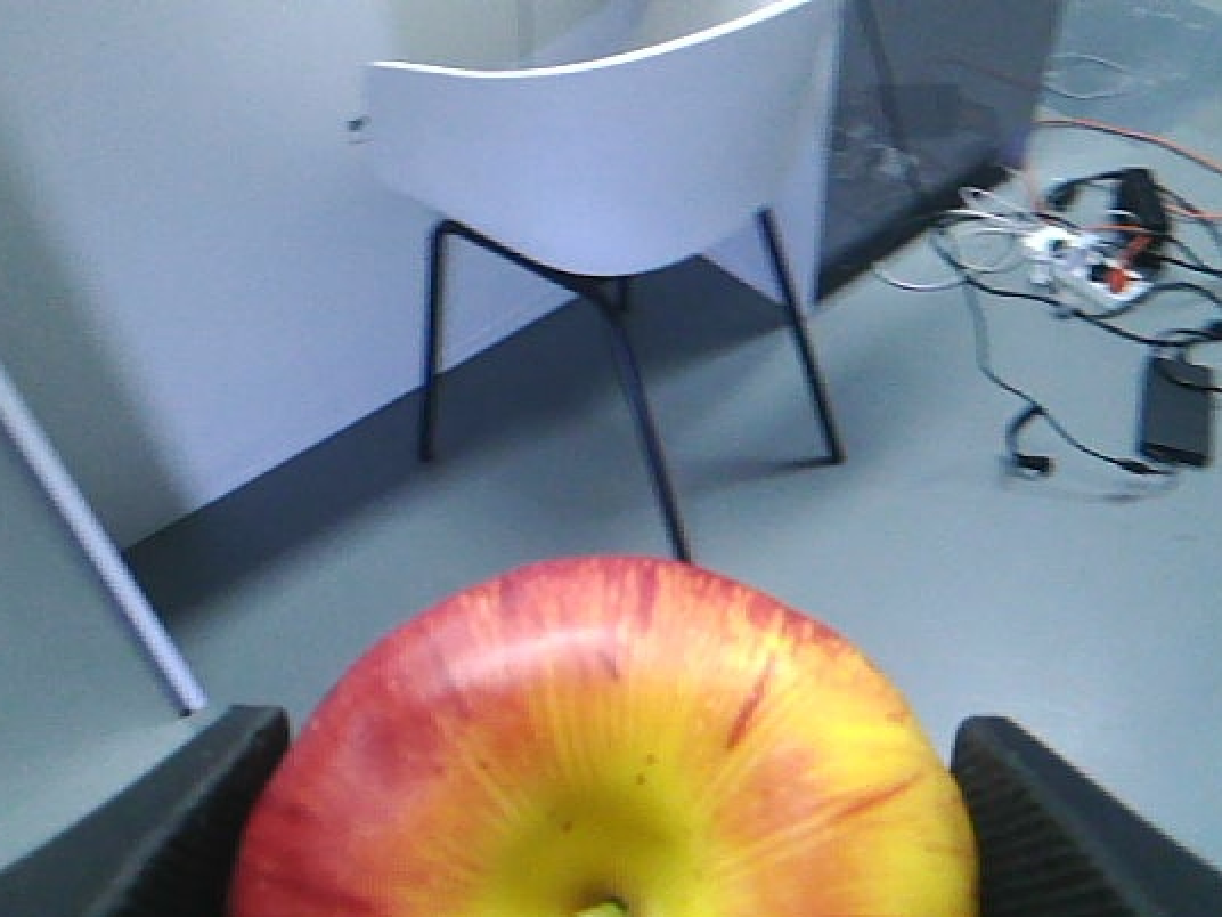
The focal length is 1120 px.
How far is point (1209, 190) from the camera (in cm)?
215.7
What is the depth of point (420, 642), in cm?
10.7
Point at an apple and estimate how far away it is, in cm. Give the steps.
Location: (612, 833)
Edge pixels: (247, 825), (970, 825)
Size in the image = 970 − 247 = 723 px
Physical size ≈ 6.5 cm
Distance = focal length × physical size ÷ size in the image = 1120 × 6.5 ÷ 723 = 10.1 cm
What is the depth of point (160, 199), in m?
1.368
